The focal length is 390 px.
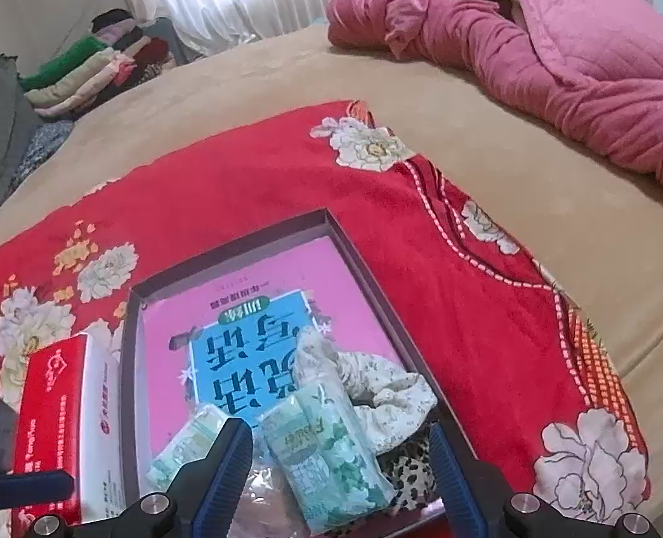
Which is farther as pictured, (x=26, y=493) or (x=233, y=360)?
(x=233, y=360)

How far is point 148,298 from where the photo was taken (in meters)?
0.38

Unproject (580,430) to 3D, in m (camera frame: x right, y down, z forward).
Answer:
(0.165, 0.102, 0.205)

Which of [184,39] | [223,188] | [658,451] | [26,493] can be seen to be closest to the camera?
[26,493]

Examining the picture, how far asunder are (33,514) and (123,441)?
99mm

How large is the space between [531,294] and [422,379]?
127 millimetres

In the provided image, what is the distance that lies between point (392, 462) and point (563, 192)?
14.66 inches

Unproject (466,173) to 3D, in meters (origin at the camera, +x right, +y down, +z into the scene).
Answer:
(0.165, -0.123, 0.461)

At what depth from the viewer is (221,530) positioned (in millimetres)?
77

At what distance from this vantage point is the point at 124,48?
178.0 centimetres

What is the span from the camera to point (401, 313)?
30.6 centimetres

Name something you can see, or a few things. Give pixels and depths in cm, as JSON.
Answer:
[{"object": "floral cloth", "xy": [384, 383], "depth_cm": 23.8}, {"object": "pink quilt", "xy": [606, 75], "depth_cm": 43.5}, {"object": "tissue pack", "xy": [324, 466], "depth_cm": 17.7}]

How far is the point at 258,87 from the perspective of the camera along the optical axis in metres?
0.92

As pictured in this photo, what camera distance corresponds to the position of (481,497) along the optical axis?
74mm

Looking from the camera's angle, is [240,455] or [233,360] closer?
[240,455]

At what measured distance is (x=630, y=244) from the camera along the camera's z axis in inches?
12.60

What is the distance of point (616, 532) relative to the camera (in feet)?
0.18

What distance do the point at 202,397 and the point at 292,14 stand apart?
9.132 feet
